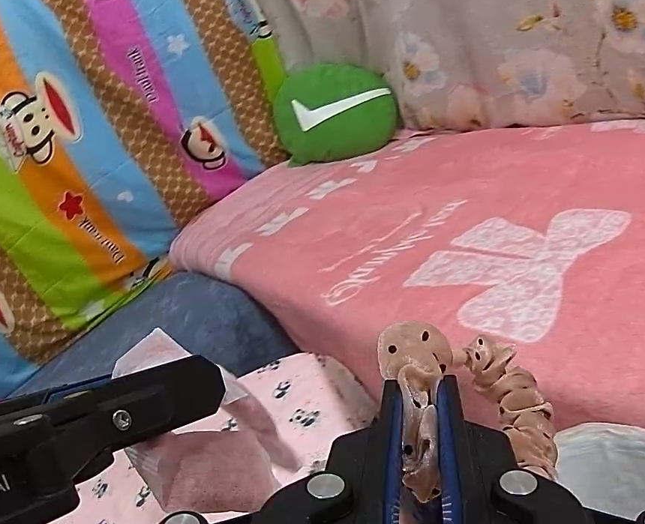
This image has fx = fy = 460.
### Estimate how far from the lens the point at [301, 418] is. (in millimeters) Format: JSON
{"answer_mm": 504}

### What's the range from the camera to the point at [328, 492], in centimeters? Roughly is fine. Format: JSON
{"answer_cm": 7}

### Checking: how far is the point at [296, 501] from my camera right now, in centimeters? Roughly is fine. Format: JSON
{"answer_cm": 7}

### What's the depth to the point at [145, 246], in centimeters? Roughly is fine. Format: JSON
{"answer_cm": 114}

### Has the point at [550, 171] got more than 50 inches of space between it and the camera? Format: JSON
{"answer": false}

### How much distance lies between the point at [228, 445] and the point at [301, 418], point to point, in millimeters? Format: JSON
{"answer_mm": 386}

